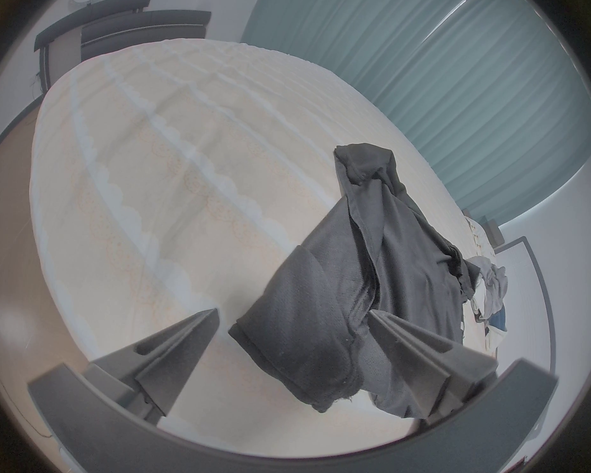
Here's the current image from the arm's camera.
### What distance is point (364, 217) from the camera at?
183 millimetres

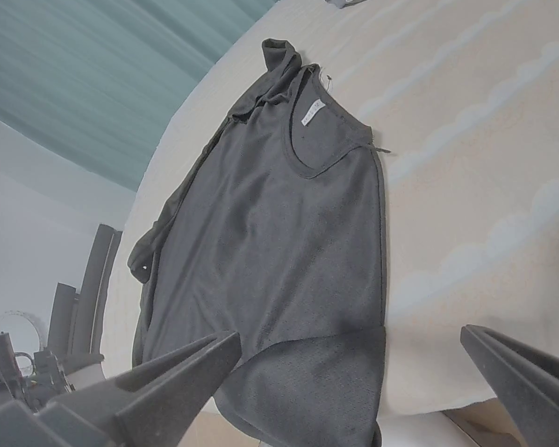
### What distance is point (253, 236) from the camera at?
236 millimetres

